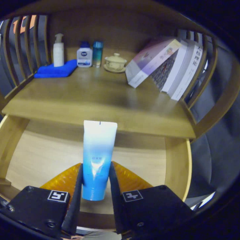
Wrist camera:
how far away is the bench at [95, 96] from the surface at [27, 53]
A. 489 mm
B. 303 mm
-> B
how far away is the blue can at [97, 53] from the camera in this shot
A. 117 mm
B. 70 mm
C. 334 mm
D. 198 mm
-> C
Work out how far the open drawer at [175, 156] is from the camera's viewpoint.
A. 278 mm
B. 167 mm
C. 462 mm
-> A
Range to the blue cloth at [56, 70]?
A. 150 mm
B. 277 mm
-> B
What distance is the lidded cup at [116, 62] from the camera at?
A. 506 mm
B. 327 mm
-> B
